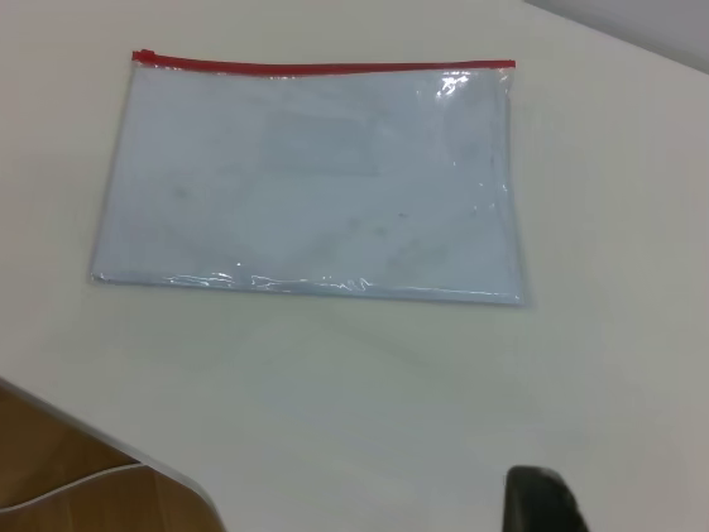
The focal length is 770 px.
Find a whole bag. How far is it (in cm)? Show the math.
Pixel: (317, 178)
Edges: (111, 171), (511, 182)
Span in the image = √((511 − 111)² + (182 − 171)²) = 400 px
Real span ≈ 31.7 cm
Distance from the camera = focal length × real span / span in the image = 770 × 31.7 / 400 = 61.0 cm
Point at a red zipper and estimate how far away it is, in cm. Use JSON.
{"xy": [317, 67], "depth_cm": 67.8}
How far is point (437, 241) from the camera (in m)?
0.589
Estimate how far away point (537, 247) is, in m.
0.594
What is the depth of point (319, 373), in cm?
52.4
